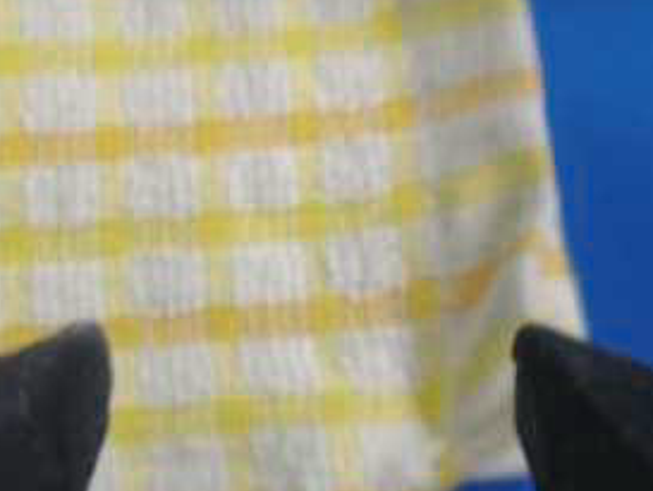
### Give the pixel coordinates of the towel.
x=39, y=106

